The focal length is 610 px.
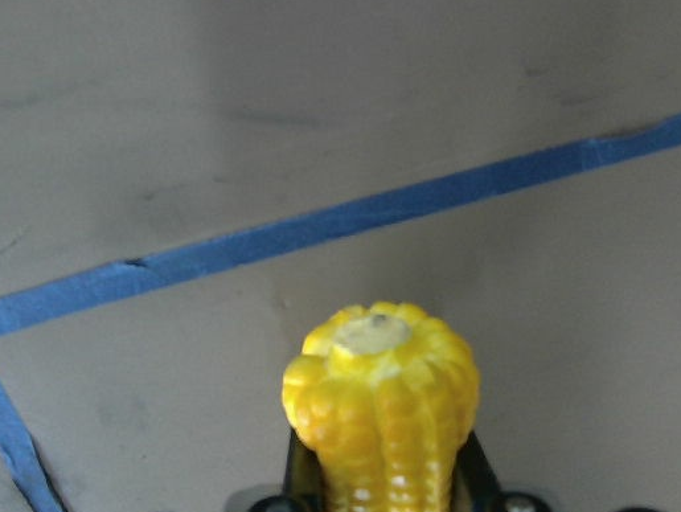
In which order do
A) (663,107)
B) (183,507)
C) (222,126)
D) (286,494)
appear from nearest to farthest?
1. (286,494)
2. (222,126)
3. (663,107)
4. (183,507)

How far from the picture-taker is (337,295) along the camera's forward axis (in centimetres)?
17.2

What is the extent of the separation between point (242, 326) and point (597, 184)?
10.7cm

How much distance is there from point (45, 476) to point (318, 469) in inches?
3.78

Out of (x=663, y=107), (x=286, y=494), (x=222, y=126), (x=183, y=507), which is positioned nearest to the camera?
(x=286, y=494)

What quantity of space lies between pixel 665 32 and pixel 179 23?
0.398ft

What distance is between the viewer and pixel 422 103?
152 millimetres

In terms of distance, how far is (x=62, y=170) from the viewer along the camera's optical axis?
5.61 inches

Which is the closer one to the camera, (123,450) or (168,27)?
(168,27)

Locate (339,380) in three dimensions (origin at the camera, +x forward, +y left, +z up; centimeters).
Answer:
(13.0, 0.0, -2.6)

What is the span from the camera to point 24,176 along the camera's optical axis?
0.464 ft

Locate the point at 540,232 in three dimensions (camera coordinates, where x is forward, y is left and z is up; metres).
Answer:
(0.175, -0.057, 0.007)

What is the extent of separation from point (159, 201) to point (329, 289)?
0.052 metres

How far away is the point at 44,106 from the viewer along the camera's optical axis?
135mm

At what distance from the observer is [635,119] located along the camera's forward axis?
0.541 ft

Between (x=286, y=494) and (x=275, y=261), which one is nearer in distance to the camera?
(x=286, y=494)

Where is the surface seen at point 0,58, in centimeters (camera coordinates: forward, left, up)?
(12.9, 7.3, 4.3)

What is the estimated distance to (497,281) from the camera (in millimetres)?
180

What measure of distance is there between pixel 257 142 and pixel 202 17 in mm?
31

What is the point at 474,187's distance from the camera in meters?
0.165

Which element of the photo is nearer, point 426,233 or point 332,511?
point 332,511

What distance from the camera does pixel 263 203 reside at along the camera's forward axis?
0.155 metres

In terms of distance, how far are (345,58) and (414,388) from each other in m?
0.077
